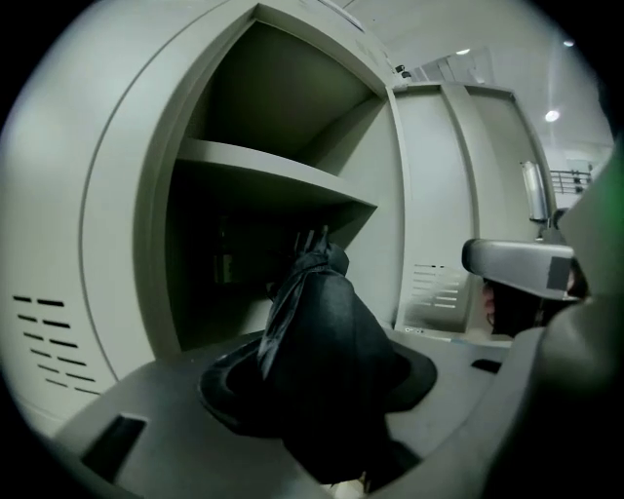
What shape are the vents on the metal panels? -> They are narrow, elongated slots.
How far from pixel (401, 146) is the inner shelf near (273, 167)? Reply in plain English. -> Best guess: 19.2cm.
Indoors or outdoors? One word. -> Indoors
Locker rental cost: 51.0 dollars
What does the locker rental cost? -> 51.0 dollars
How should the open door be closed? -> Gently, once the opening is clear
